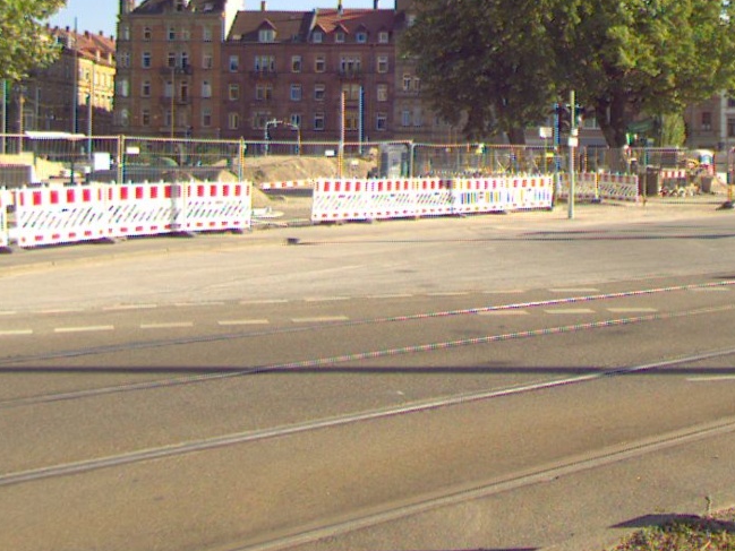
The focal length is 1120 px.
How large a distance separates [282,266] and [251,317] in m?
4.77

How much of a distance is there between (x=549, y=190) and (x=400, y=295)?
80.9 ft

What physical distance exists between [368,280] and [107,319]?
383cm

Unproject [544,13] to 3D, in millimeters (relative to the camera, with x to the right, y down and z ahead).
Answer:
(9480, -13441, 58074)

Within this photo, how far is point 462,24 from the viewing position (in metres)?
53.5

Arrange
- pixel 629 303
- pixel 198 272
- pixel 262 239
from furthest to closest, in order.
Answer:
pixel 262 239 > pixel 198 272 > pixel 629 303

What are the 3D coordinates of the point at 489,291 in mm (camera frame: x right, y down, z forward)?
(1306, 157, 11858)

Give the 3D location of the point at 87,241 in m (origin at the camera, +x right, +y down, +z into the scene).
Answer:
(-4.84, -0.61, 19.80)

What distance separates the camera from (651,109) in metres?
63.0

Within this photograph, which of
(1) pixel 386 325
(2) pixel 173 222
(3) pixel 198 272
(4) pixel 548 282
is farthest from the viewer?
(2) pixel 173 222

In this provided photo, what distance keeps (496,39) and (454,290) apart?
41.3 m

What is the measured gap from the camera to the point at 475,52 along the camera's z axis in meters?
52.3

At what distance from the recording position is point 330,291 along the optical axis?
12093mm

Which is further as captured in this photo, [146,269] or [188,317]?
[146,269]

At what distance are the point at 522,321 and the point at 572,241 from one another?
31.9ft

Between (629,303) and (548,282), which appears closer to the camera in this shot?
(629,303)

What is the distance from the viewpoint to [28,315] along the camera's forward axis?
1057cm

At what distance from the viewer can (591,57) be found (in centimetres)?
5527

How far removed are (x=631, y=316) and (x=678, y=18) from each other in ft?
144

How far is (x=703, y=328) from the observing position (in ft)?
31.1

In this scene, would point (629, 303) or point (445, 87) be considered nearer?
point (629, 303)

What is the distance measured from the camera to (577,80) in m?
53.2

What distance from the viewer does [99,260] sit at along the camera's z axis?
16765 millimetres
